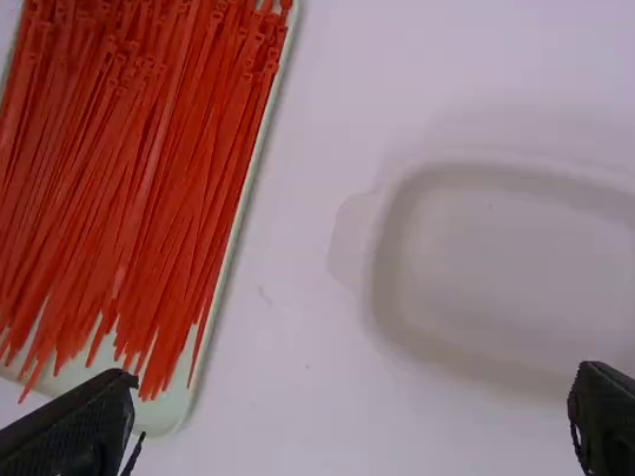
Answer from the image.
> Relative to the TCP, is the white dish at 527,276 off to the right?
yep
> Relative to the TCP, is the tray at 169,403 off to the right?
nope
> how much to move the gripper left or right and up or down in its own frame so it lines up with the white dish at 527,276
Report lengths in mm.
117 mm to the right, 95 mm down.
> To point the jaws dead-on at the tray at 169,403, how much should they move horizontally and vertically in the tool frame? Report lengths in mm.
144 mm to the left, 210 mm down.
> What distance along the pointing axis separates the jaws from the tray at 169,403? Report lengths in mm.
About 189 mm.
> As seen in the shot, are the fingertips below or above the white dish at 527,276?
Below.
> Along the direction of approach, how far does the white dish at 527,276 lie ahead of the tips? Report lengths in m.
Approx. 0.193 m.
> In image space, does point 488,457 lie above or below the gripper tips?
Below.
